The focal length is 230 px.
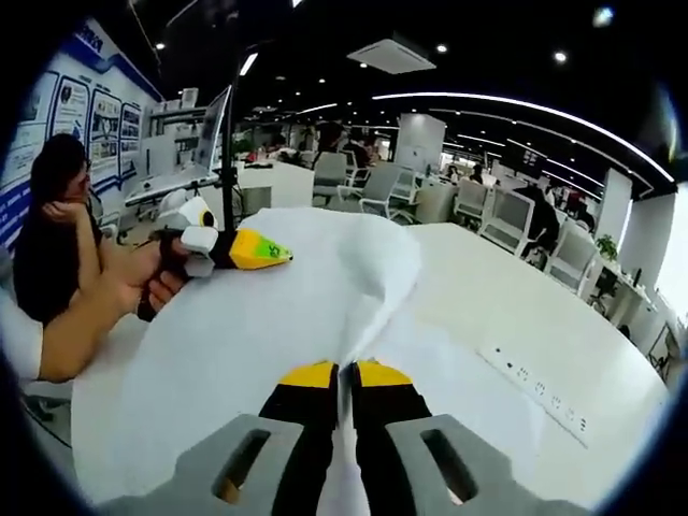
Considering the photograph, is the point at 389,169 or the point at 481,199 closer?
the point at 389,169

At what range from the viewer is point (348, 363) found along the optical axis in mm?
143

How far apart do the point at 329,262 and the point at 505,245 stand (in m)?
2.09

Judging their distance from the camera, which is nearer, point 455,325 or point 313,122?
point 455,325

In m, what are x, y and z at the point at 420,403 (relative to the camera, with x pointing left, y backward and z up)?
(-0.040, -0.097, -0.075)

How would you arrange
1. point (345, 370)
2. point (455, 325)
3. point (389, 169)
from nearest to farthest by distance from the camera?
point (345, 370) < point (455, 325) < point (389, 169)

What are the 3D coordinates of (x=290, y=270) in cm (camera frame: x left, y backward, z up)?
(5.1, -21.1, -0.9)

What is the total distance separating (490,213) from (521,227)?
15.63 inches

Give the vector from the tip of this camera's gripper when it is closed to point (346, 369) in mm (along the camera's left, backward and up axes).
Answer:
(10, -14, -18)

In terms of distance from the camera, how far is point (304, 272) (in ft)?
0.68

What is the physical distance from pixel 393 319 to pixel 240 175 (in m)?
1.76

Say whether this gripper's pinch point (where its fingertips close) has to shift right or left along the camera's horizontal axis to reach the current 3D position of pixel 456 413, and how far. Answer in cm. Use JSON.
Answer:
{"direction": "right", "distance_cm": 11.5}

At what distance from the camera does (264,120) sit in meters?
5.26

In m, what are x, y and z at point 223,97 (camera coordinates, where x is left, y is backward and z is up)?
(0.326, -0.422, 0.441)

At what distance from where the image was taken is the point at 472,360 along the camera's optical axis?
264 millimetres

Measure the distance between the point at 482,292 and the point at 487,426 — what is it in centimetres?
32.0

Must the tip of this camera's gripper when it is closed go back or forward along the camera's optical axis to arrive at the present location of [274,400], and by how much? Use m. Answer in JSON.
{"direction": "back", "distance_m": 0.026}

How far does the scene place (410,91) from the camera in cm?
365.7

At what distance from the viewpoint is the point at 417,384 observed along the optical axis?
0.754 feet

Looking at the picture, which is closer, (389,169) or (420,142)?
(389,169)

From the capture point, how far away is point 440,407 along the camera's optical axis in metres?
0.20

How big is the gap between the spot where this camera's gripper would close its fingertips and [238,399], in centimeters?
14.3

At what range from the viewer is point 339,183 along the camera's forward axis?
9.930 feet

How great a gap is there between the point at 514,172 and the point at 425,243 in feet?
8.13

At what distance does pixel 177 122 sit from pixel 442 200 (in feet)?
17.77

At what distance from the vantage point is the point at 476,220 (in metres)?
3.00

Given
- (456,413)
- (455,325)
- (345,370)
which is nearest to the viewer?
(345,370)
